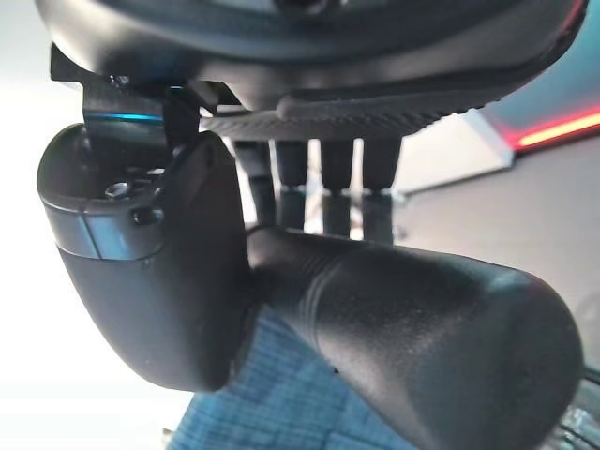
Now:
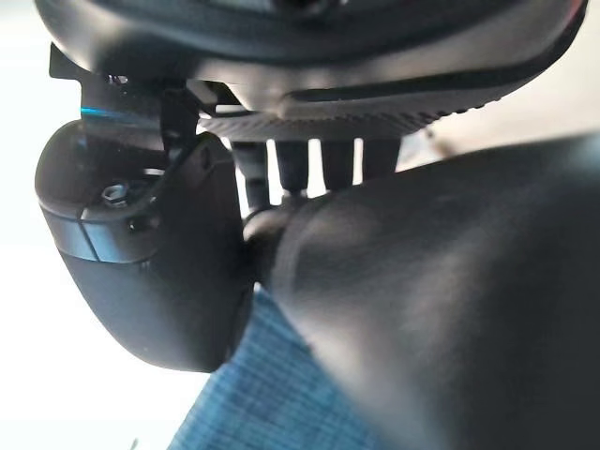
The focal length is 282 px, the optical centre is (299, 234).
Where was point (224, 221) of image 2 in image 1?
on the gripper
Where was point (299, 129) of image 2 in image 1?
on the gripper
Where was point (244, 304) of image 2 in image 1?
on the gripper
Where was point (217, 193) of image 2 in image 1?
on the gripper
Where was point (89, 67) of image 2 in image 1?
on the gripper
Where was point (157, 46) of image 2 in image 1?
on the gripper
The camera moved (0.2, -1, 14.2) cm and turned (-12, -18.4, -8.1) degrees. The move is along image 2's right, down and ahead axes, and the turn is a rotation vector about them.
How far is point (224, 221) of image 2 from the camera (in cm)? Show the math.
Same point in image 1: it moves with the camera, so can't triangulate
Depth by eye ≈ 7.4 cm
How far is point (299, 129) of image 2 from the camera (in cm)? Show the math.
Same point in image 1: it moves with the camera, so can't triangulate
Depth by eye ≈ 8.1 cm
